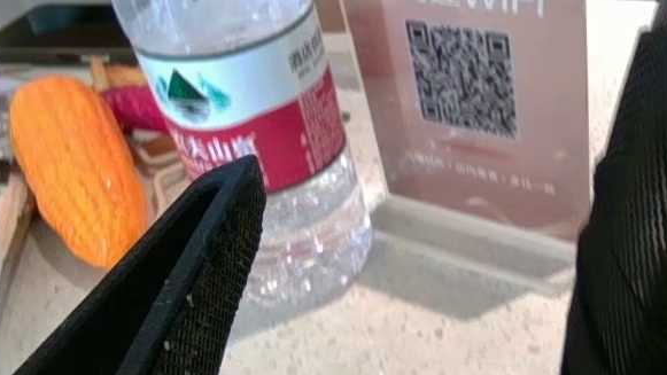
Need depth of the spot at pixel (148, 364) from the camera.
approximately 8.9 cm
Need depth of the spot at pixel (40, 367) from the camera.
approximately 8.8 cm
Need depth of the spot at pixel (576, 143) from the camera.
approximately 26.3 cm
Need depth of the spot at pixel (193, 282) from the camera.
approximately 10.4 cm
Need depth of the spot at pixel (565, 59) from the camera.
approximately 24.6 cm
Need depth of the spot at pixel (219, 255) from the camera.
approximately 11.3 cm
